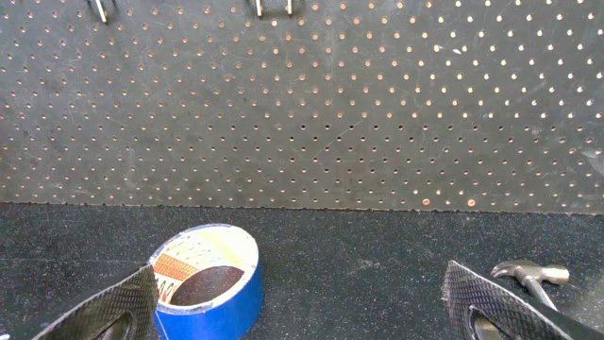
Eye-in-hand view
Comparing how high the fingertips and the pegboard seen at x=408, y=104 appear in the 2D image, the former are lower.
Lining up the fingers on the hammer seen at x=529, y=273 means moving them 195 millimetres right and 127 millimetres down.
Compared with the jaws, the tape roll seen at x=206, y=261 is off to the left.
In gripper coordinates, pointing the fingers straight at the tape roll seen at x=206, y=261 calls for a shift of 93 millimetres left and 140 millimetres down.
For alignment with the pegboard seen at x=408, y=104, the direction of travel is right.
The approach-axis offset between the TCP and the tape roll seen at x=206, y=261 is 145 millimetres.
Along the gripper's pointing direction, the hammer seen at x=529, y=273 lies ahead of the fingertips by 122 millimetres.
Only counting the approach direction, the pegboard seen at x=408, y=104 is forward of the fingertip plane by 233 millimetres.
